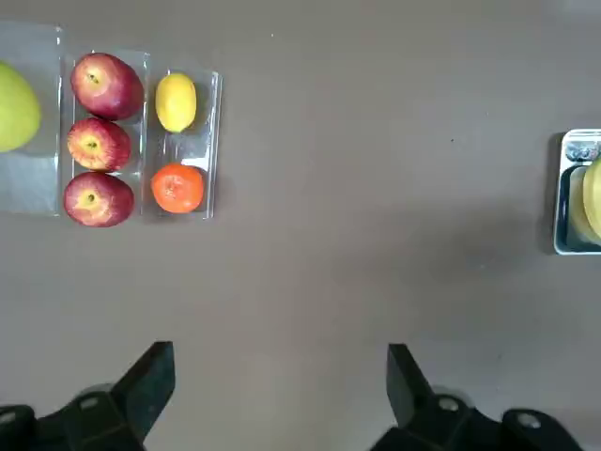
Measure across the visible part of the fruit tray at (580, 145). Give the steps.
Actual size ≈ 20.4 cm
Edges: (577, 130), (577, 254)
Size in the image = 254 − 130 = 124 px
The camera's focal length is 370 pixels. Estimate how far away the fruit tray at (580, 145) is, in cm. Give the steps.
Depth = focal length × actual size / size in the image = 370 × 20.4 / 124 = 60.9 cm
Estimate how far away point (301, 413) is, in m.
0.669
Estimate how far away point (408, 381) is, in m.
0.110
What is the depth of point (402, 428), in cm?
8.2
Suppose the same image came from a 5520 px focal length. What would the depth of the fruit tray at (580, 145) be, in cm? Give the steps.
Depth = focal length × actual size / size in the image = 5520 × 20.4 / 124 = 908.1 cm
